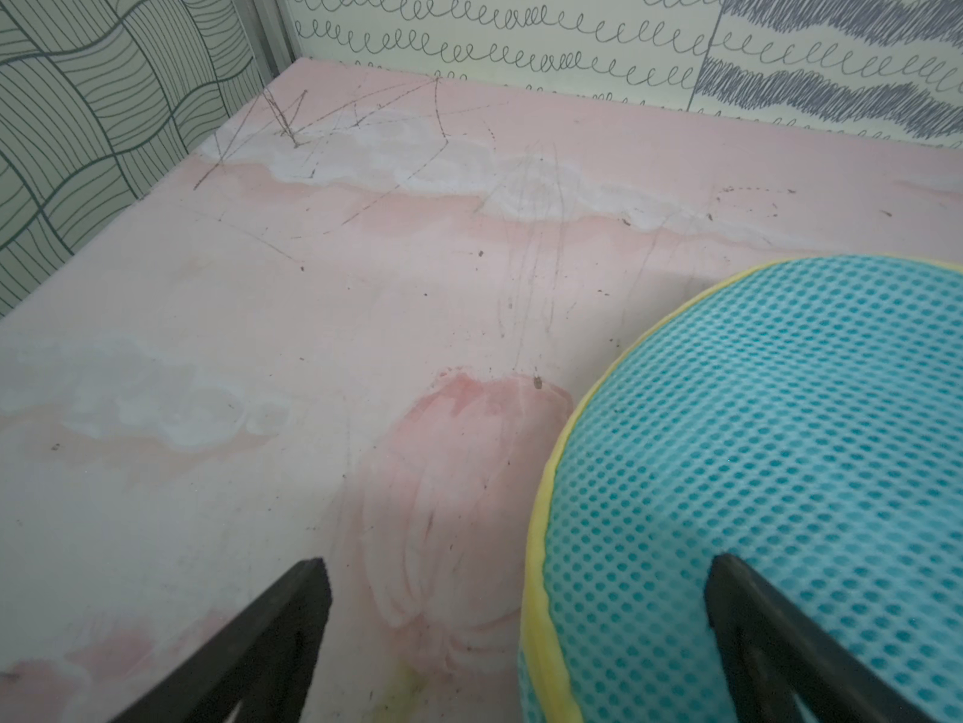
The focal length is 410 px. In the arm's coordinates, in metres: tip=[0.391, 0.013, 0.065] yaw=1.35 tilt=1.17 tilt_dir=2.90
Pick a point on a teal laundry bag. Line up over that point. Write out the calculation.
Teal laundry bag: pixel (848, 425)
Spot straight below the gripper: (513, 621)
Gap right in the picture ≈ 0.092 m
Gap up in the picture ≈ 0.034 m
Picture right, in the arm's axes = (cos(yaw), sin(yaw)) = (cos(1.35), sin(1.35)) = (0.219, 0.976)
Picture up, in the arm's axes = (-sin(yaw), cos(yaw)) = (-0.976, 0.219)
Move = gap right × picture right + gap up × picture up = 0.092 × (0.219, 0.976) + 0.034 × (-0.976, 0.219) = (-0.013, 0.097) m
New position = tip + move = (0.391, 0.013) + (-0.013, 0.097) = (0.378, 0.110) m
Length of the move = √((-0.013)² + 0.097²) = 0.098 m
Lined up to begin with (within 0.02 m)? 0.098 ≥ 0.02, so no
